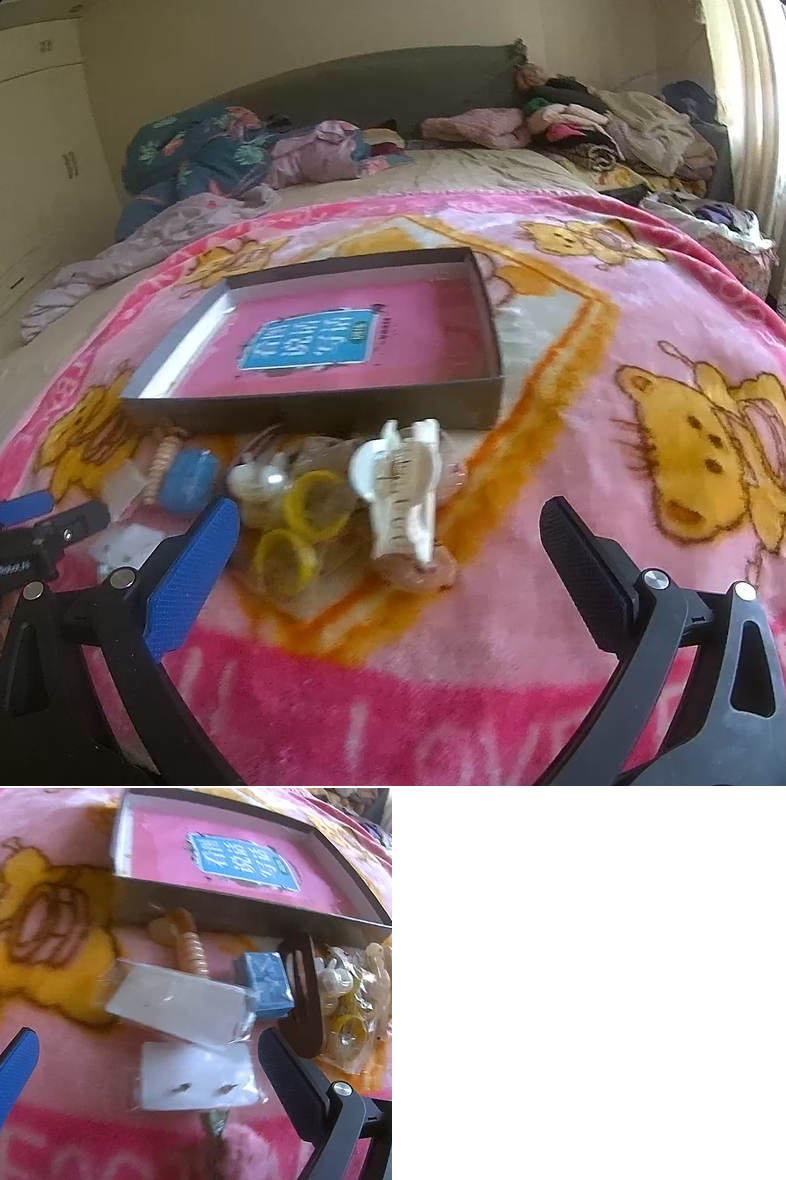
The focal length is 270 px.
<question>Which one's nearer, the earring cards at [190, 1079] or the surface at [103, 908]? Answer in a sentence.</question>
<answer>Of the earring cards at [190, 1079] and the surface at [103, 908], the one in front from the camera's view is the earring cards at [190, 1079].</answer>
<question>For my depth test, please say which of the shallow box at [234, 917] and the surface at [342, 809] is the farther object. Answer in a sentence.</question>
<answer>In this photo, of the shallow box at [234, 917] and the surface at [342, 809], the more distant one is the surface at [342, 809].</answer>
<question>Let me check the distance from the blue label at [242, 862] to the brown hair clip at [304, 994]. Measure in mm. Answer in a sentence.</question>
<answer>As the crow flies, the blue label at [242, 862] to the brown hair clip at [304, 994] is 169 millimetres.</answer>
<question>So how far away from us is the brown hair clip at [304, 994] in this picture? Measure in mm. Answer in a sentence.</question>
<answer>From the lens, the brown hair clip at [304, 994] is about 180 millimetres away.</answer>
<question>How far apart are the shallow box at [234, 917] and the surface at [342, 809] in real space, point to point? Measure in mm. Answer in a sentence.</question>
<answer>Taking depth into account, the shallow box at [234, 917] and the surface at [342, 809] are 1717 millimetres apart.</answer>
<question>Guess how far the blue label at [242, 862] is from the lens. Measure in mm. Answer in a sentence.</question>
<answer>The range from the camera to the blue label at [242, 862] is 273 millimetres.</answer>
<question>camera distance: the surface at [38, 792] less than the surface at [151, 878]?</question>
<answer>No</answer>
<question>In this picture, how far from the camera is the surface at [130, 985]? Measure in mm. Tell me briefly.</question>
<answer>The scene depth at the surface at [130, 985] is 152 millimetres.</answer>
